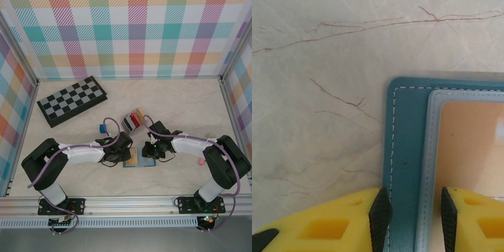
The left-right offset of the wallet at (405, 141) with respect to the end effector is 0.3 centimeters to the left.
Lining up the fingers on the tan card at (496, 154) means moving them 3.1 centimeters to the right and 1.1 centimeters up.
